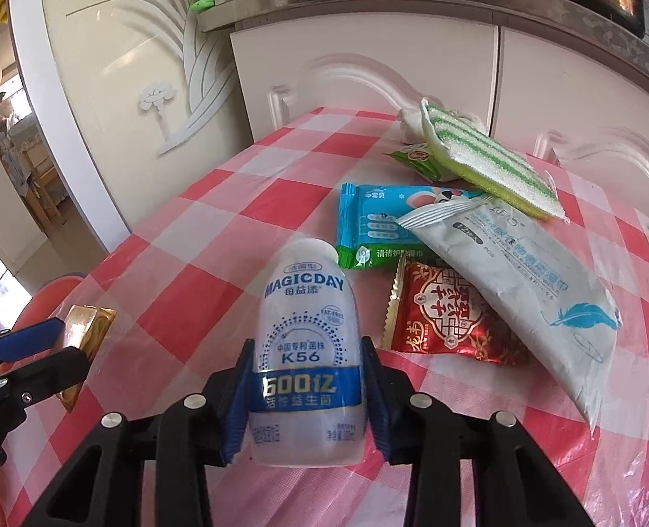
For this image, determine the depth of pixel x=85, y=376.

Somewhere near 9.7 cm.

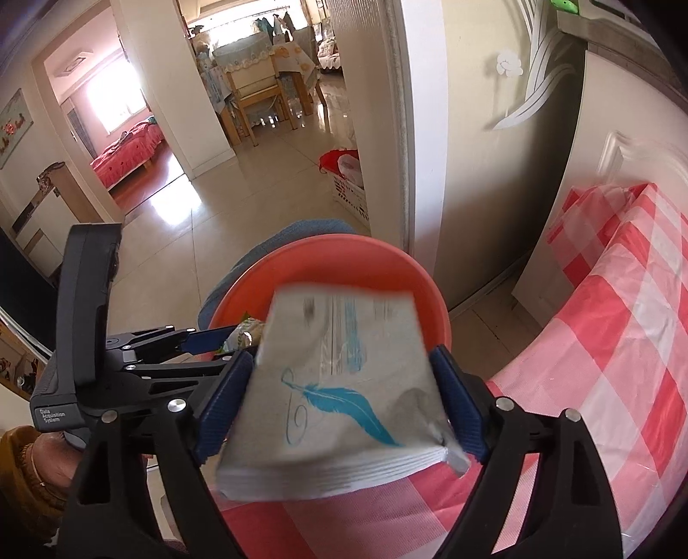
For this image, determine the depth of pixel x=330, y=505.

Somewhere near 8.5 cm.

